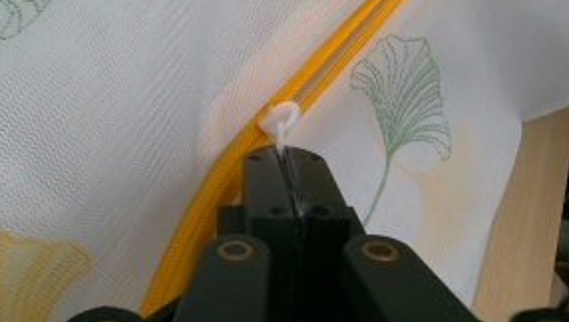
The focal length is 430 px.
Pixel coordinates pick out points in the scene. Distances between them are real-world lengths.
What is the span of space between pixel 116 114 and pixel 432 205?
12.1cm

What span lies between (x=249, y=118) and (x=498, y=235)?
0.152 m

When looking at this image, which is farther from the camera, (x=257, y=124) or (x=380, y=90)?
(x=380, y=90)

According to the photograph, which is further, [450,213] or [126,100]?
[450,213]

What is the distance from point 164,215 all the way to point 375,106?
0.096 metres

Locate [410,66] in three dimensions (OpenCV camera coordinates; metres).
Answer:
(0.050, -0.038, 0.180)

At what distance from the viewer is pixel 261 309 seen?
0.059 m

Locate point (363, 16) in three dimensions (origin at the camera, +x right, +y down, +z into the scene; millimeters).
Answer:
(29, -54, 169)

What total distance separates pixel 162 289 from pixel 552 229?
0.223m

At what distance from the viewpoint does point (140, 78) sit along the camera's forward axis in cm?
11.4

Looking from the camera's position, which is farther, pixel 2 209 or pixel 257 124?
pixel 257 124

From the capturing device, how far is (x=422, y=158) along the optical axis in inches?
6.83

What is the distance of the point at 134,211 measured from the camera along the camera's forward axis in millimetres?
105

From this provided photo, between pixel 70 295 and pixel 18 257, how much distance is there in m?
0.015

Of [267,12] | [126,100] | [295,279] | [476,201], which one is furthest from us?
[476,201]

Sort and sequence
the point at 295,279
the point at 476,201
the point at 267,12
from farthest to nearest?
the point at 476,201, the point at 267,12, the point at 295,279

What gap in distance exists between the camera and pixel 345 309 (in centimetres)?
7.4

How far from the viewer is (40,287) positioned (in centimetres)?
9.2

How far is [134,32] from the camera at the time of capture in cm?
11.5

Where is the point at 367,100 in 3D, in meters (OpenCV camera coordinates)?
(0.030, -0.022, 0.163)

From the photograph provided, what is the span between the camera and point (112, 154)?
106 millimetres

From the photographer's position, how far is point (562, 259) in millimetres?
342

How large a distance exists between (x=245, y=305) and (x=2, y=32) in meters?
0.089
